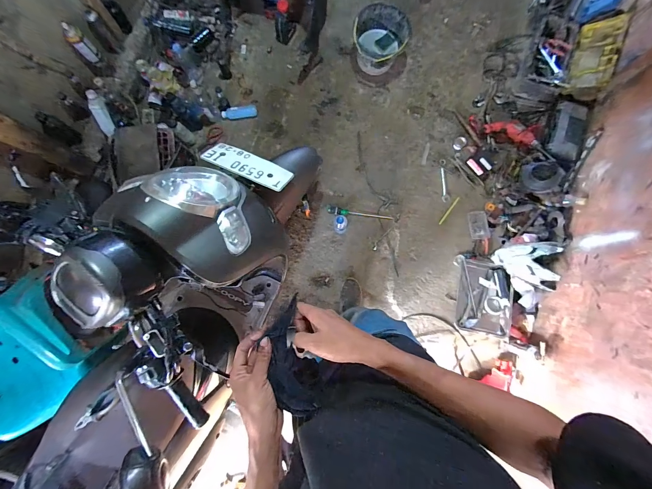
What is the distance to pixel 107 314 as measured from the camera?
0.502 m

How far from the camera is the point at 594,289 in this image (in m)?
1.159

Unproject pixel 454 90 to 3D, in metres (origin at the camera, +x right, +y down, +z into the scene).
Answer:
(0.716, -0.861, 1.599)

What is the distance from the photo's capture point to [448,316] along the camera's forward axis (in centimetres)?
145.0

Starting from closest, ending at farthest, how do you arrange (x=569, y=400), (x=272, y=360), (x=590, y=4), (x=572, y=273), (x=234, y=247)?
(x=272, y=360)
(x=234, y=247)
(x=569, y=400)
(x=572, y=273)
(x=590, y=4)

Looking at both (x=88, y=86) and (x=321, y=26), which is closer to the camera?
(x=88, y=86)

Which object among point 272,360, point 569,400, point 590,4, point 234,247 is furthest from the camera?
point 590,4

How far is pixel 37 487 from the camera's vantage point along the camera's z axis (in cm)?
72.9

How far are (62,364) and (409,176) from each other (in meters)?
1.673

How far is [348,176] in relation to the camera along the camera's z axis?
1.542m

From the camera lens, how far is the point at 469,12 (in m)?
1.655

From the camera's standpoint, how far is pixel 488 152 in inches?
57.50

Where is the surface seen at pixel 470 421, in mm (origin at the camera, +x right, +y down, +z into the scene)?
(184, 226, 364)

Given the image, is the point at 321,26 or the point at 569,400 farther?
the point at 321,26

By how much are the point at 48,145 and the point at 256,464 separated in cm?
153.3

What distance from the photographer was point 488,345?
143.5 centimetres

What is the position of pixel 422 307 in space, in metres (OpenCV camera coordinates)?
(0.497, 0.325, 1.468)

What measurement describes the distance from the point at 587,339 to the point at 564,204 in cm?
67.0

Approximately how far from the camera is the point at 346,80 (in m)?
1.566

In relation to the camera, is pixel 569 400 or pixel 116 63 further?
pixel 116 63

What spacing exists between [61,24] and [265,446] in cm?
169.4

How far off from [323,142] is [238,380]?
53.84 inches

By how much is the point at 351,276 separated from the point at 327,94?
98.2cm
